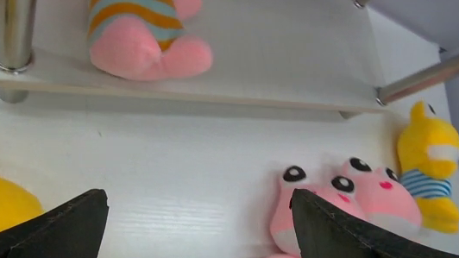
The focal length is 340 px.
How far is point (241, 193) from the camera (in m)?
0.401
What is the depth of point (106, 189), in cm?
32.3
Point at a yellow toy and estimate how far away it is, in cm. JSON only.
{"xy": [429, 144], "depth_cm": 51.1}
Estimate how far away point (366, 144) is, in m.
0.548
